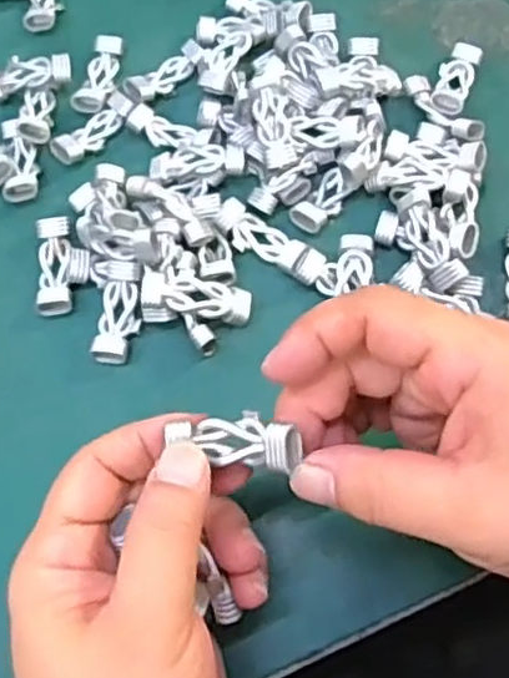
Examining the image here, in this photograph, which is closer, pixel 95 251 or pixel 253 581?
pixel 253 581

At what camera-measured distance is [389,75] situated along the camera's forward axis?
349mm

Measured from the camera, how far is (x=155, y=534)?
230 millimetres

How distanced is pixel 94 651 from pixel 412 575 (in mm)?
123

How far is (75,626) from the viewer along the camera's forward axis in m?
0.230

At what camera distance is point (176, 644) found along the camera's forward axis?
22.4 cm

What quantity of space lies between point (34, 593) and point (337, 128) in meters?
0.218

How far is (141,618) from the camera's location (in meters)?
0.223

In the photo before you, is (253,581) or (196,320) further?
(196,320)

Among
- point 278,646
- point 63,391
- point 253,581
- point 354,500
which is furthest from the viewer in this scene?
point 63,391

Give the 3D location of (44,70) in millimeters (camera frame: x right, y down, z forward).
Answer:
(-102, -131, 364)

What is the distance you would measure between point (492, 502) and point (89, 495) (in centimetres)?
12.1

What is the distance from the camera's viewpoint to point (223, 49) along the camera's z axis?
35.7cm

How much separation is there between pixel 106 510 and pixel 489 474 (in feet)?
0.384

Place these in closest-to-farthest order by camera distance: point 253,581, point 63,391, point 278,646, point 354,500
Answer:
point 354,500
point 253,581
point 278,646
point 63,391

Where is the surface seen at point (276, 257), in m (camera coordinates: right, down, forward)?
(0.010, -0.036, 0.332)

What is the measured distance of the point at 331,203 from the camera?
34.1 centimetres

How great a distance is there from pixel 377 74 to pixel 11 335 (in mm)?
203

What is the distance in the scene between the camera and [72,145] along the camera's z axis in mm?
355

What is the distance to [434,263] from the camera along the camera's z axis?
0.312 meters

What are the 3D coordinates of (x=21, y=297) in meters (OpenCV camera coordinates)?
(-0.102, -0.019, 0.339)

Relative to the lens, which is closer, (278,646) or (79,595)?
(79,595)

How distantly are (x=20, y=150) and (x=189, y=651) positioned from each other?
0.241m
